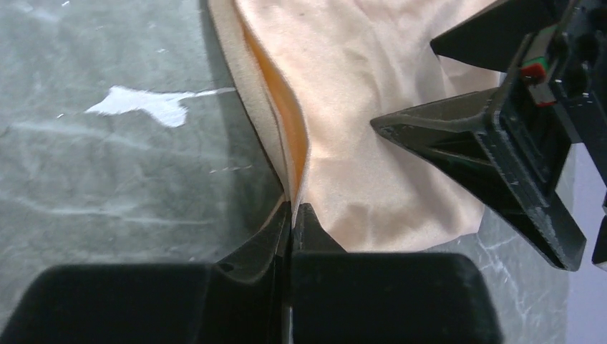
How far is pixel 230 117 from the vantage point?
5.59 inches

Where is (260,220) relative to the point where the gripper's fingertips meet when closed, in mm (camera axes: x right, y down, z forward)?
(-19, 6, 8)

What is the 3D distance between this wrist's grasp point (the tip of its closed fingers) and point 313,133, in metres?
0.043

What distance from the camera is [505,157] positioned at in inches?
4.73

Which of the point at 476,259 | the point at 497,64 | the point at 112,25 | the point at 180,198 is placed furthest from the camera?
the point at 476,259

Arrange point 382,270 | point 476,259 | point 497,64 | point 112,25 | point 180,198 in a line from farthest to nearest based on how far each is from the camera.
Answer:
point 476,259, point 497,64, point 180,198, point 112,25, point 382,270

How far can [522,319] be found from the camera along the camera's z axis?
419mm

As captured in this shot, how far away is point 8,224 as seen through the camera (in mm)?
100

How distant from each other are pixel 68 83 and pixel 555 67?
0.582ft

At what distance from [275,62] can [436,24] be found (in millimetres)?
141

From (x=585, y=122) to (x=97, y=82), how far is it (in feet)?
0.617

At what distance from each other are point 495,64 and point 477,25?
0.031 meters

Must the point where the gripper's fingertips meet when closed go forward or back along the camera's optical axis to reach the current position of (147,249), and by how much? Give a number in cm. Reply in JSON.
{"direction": "back", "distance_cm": 2.3}

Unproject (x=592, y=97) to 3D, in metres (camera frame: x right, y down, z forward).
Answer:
(0.106, -0.027, 0.115)

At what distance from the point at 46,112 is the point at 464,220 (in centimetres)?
27.2

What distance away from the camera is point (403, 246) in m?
0.212

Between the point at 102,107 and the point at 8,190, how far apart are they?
0.039 metres

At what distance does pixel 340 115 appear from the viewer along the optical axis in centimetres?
17.7

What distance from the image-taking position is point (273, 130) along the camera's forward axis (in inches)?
5.96

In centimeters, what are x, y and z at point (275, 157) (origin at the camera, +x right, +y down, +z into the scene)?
(-1.6, -0.7, 15.4)

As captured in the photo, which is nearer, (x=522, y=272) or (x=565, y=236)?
(x=565, y=236)

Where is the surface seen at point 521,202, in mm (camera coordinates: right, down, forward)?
(91, 14, 132)

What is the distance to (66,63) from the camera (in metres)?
0.105

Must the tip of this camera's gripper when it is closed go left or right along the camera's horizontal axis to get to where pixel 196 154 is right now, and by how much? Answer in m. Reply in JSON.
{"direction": "left", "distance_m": 0.043}

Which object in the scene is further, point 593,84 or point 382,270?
point 593,84

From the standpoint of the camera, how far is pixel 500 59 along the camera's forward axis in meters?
0.205

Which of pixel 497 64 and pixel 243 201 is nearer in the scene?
pixel 243 201
